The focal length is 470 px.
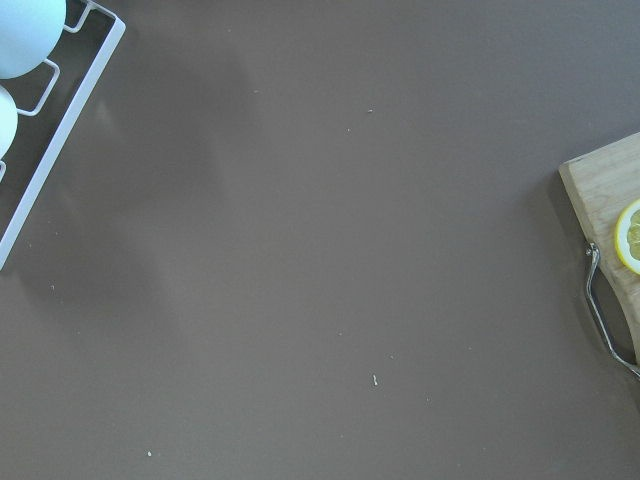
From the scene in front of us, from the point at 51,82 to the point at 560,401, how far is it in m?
0.461

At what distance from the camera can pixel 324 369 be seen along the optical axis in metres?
0.357

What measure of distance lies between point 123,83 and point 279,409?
282 millimetres

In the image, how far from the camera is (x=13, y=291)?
14.53 inches

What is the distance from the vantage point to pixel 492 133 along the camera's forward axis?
0.352 meters

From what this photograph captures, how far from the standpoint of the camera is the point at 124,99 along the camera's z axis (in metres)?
0.365

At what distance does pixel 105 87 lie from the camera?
36.6cm

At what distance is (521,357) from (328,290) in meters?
0.154

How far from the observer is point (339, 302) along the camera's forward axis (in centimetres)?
35.7

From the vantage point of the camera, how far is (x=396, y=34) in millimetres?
355

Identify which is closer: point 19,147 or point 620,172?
point 620,172

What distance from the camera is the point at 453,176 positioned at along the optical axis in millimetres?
353

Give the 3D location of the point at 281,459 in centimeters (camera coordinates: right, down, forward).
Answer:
(-3.0, 16.7, 35.8)

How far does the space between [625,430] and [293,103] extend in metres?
0.352

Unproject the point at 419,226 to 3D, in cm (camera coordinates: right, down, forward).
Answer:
(7.5, -1.2, 35.4)

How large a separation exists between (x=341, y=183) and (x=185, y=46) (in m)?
0.162

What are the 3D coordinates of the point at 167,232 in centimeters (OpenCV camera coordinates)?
(-11.9, -0.8, 36.3)

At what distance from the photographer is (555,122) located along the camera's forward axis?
13.76 inches

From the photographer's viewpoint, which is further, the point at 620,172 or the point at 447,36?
the point at 447,36
